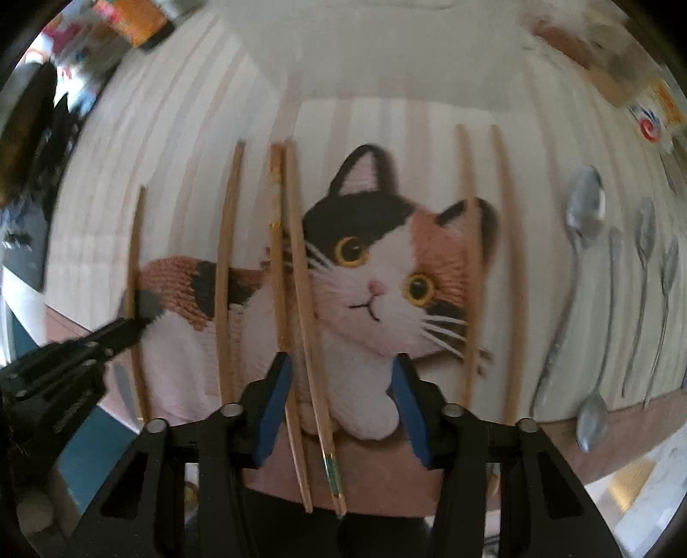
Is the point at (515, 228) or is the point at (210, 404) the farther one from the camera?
Looks like the point at (210, 404).
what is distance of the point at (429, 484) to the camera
13.2 cm.
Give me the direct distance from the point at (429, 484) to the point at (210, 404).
It's about 15.1 cm.
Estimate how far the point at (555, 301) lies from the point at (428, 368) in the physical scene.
Roughly 9.0 cm.
